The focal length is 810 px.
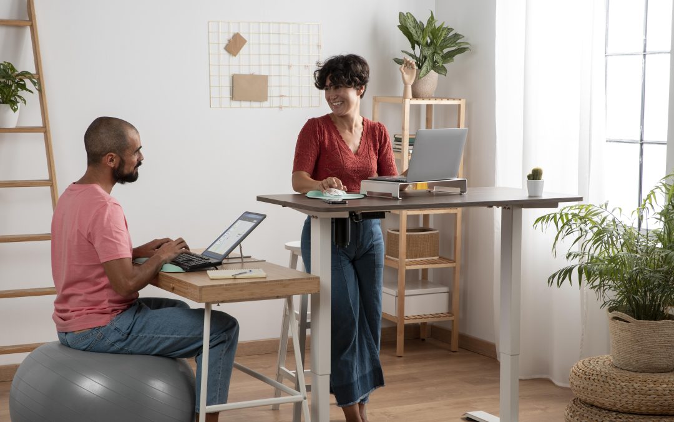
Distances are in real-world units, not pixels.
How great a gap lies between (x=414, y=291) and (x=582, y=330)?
108 centimetres

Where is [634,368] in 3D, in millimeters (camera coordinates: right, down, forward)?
(1154, 610, 3148)

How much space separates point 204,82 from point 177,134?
33 cm

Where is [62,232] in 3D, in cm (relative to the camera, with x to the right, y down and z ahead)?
(-93, 7, 276)

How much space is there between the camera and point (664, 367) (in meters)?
3.13

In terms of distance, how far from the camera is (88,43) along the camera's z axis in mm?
4211

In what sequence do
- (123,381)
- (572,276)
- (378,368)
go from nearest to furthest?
(123,381), (378,368), (572,276)

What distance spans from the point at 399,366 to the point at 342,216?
1.97 m

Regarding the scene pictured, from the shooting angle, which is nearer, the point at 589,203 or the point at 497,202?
the point at 497,202

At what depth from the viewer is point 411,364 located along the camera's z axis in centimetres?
454

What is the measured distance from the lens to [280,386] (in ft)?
9.58

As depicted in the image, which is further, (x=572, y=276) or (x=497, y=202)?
(x=572, y=276)

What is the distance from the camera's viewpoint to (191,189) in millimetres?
4504

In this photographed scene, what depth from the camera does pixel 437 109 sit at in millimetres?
5027

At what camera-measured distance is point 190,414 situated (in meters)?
2.70

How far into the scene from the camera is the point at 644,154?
3.87m

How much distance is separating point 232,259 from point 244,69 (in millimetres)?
1753

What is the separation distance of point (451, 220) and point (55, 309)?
2.75m

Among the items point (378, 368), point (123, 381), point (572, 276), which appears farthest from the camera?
point (572, 276)

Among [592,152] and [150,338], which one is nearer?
[150,338]

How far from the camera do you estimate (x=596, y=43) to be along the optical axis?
386 cm

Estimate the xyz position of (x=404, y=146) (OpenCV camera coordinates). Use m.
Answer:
(0.38, -0.37, 4.63)

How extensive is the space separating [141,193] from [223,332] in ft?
6.04
